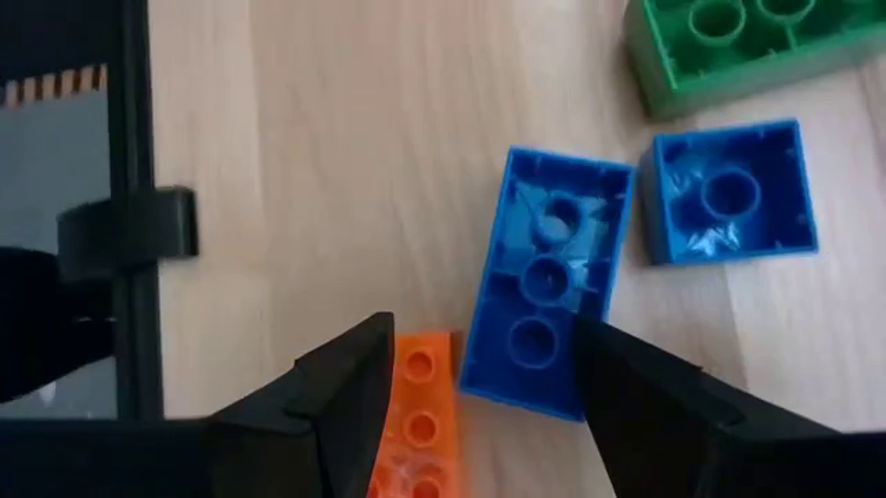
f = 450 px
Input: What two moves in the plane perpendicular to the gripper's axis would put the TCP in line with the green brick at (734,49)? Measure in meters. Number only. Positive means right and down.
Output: 0.064, -0.064
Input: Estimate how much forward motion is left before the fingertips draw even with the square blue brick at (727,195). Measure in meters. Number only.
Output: 0.013
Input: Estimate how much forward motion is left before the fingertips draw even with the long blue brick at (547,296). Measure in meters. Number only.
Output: 0.007
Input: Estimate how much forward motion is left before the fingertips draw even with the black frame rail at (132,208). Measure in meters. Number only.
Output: 0.061
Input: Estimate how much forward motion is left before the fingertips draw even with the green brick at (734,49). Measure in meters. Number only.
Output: 0.029
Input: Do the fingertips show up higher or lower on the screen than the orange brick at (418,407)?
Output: higher
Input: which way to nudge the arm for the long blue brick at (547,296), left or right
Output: right
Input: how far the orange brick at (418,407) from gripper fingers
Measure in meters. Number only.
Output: 0.030
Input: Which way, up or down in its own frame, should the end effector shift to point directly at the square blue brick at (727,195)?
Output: up
